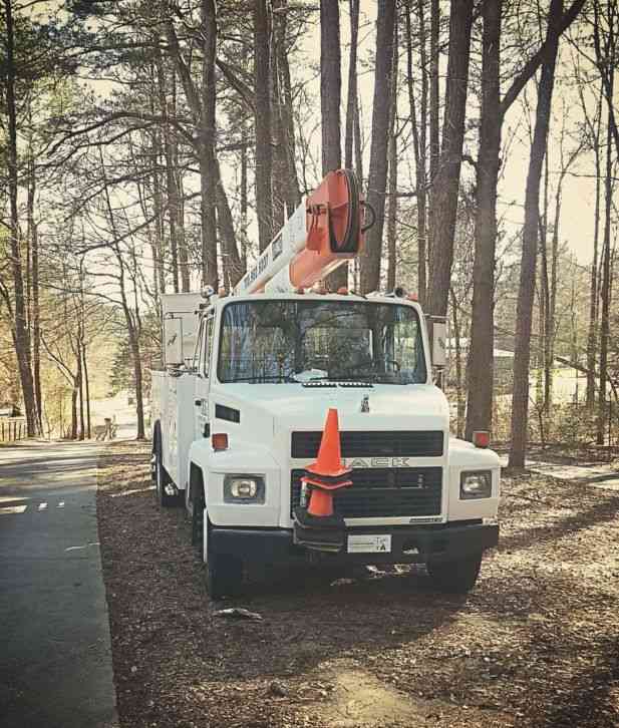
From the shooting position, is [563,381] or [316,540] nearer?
[316,540]

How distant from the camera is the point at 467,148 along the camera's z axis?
68.1 ft

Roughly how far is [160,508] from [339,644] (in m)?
6.49

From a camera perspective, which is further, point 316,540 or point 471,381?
point 471,381

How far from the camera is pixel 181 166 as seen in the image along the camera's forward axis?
753 inches

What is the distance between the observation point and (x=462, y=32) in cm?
1419

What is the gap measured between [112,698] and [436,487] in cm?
296

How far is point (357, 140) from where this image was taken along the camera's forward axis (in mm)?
22875

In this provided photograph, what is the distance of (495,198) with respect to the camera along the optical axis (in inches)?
572

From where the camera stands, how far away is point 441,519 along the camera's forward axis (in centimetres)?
664

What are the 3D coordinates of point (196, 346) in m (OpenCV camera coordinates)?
(-1.20, -0.19, 9.02)

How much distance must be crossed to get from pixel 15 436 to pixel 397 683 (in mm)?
31806

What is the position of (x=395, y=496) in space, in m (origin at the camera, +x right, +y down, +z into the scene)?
(0.66, 1.02, 6.55)

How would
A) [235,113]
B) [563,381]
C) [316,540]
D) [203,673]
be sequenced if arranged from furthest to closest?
[563,381] > [235,113] > [316,540] > [203,673]

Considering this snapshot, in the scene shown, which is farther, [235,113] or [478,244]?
[235,113]

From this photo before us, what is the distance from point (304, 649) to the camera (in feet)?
18.4

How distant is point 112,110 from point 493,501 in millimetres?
15400

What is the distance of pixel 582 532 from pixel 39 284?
2193 centimetres

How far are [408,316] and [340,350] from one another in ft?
2.46

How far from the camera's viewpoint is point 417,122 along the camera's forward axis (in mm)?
23688

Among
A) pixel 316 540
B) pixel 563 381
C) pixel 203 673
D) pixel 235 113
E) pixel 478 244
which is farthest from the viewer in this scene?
pixel 563 381

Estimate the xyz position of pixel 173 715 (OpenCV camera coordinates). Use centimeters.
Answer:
(-72, 187, 452)

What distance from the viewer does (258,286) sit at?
9.30m
